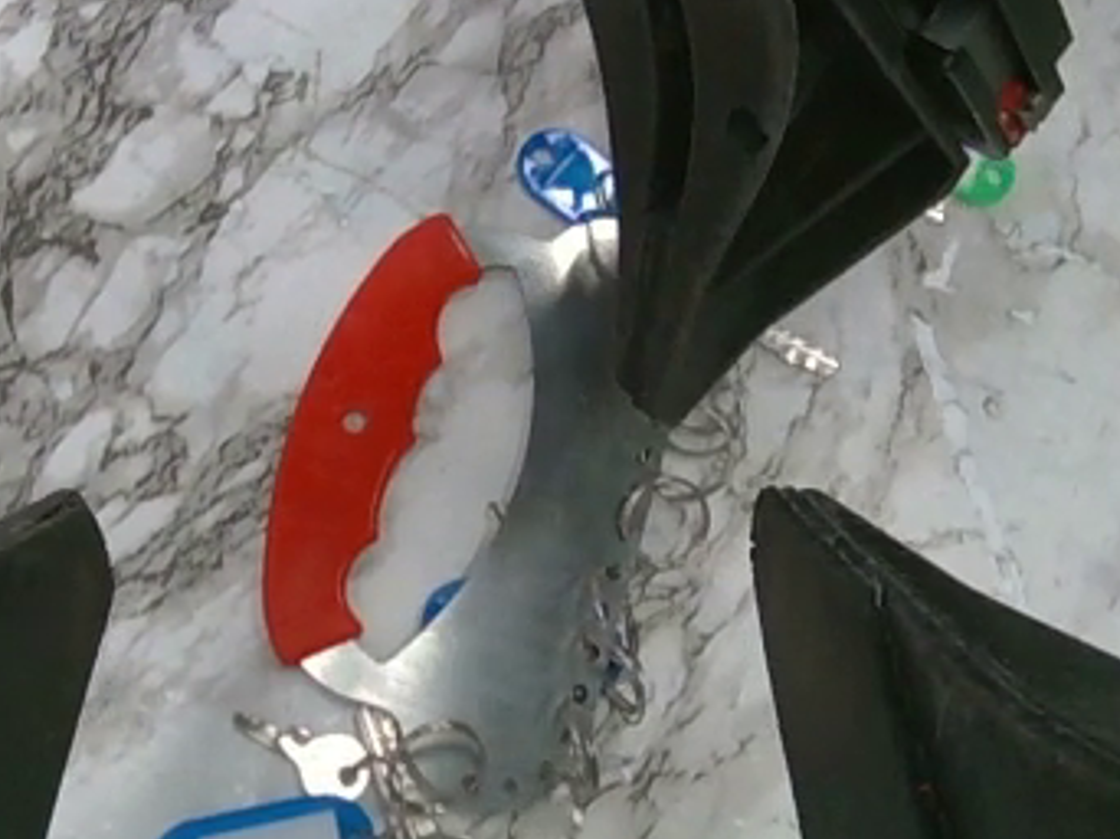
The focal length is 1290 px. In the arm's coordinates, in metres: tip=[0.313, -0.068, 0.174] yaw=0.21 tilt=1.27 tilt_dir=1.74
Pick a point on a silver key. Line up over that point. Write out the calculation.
Silver key: at (329, 761)
Spot straight below the gripper: (366, 701)
Gap right in the image ~ -0.009 m
Gap up in the image ~ -0.012 m
Image right, in the arm's axes = (cos(yaw), sin(yaw)) = (cos(0.21), sin(0.21)) = (0.978, 0.208)
Image up, in the arm's axes = (-sin(yaw), cos(yaw)) = (-0.208, 0.978)
Move = gap right * image right + gap up * image up = -0.009 * (0.978, 0.208) + (-0.012) * (-0.208, 0.978) = (-0.006, -0.014) m
Target = tip + move = (0.313, -0.068) + (-0.006, -0.014) = (0.307, -0.082) m
Distance to move = sqrt((-0.006)**2 + (-0.014)**2) = 0.015 m
Lined up already (within 0.02 m)? 0.015 < 0.02, so yes
